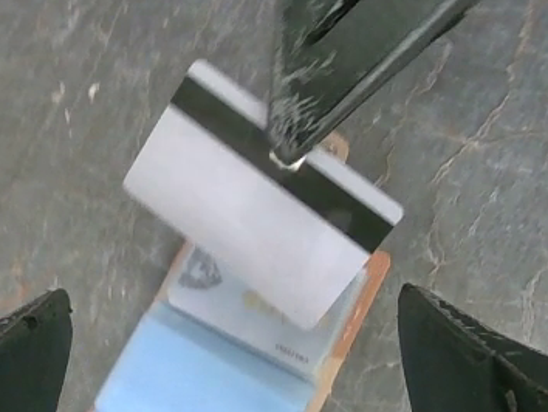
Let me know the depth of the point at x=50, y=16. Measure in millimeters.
412 millimeters

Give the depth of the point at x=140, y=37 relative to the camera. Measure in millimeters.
393 millimeters

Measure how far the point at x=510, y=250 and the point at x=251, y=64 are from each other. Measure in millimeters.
182 millimeters

